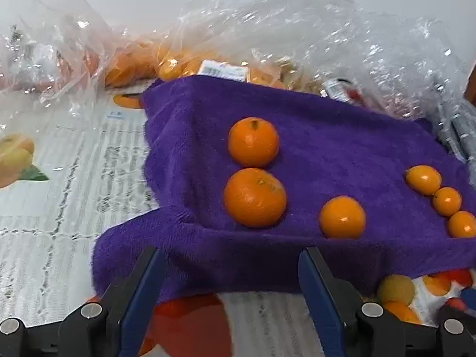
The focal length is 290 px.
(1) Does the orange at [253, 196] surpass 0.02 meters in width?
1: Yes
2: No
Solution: 1: Yes
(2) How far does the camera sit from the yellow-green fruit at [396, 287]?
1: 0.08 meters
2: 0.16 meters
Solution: 2: 0.16 meters
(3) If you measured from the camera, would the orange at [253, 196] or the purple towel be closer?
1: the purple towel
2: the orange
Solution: 2: the orange
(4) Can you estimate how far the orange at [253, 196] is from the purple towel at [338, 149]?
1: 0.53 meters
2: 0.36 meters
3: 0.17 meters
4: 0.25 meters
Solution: 3: 0.17 meters
